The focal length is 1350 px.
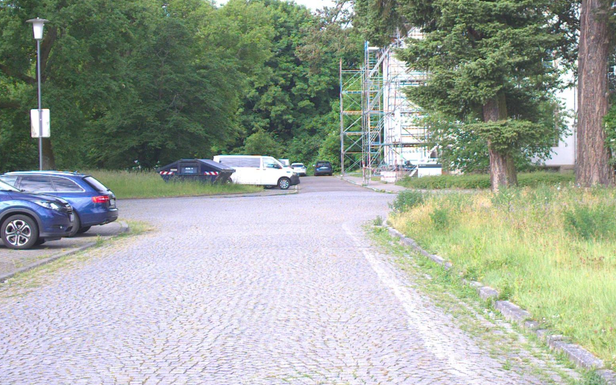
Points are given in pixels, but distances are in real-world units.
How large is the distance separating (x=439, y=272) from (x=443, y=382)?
32.0 ft

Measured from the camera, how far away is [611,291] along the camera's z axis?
1219 cm

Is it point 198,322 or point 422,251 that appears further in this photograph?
point 422,251

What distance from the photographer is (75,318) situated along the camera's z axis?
12.9 metres

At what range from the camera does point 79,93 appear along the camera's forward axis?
7887 centimetres

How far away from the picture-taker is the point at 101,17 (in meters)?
78.9

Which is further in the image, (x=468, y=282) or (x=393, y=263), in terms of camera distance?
(x=393, y=263)

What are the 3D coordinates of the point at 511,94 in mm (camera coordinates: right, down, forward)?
(5933, -2830, 39343)

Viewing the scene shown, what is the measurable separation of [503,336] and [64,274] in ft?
26.8

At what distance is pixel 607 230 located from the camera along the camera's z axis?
20630 millimetres

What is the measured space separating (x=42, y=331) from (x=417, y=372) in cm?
400

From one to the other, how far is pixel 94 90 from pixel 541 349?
6978cm

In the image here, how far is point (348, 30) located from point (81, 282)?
25.3 m

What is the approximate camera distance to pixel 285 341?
1114 cm

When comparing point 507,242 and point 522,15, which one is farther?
point 522,15

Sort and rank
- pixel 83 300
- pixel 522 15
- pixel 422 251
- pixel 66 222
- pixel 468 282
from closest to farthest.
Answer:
pixel 83 300 < pixel 468 282 < pixel 422 251 < pixel 66 222 < pixel 522 15

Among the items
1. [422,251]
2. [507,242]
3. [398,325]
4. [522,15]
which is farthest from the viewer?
[522,15]

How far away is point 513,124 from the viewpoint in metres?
36.1

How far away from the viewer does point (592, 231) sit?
2057cm

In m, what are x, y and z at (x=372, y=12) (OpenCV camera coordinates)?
(1.89, -5.18, 39.16)

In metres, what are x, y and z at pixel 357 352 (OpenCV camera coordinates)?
(0.38, 1.24, 10.52)

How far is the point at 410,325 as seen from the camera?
40.0 feet

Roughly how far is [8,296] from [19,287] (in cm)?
106
